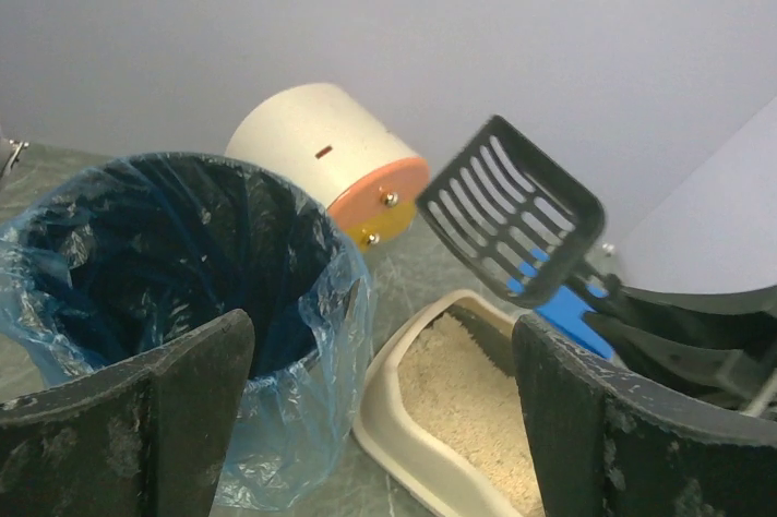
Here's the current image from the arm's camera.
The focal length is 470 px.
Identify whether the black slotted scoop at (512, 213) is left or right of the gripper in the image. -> Right, that's it.
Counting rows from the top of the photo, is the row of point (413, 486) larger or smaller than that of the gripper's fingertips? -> The row number is larger for point (413, 486).
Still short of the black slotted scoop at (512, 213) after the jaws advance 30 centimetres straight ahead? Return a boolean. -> False
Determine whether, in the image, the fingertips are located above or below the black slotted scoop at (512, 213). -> The fingertips appear below the black slotted scoop at (512, 213) in the image.
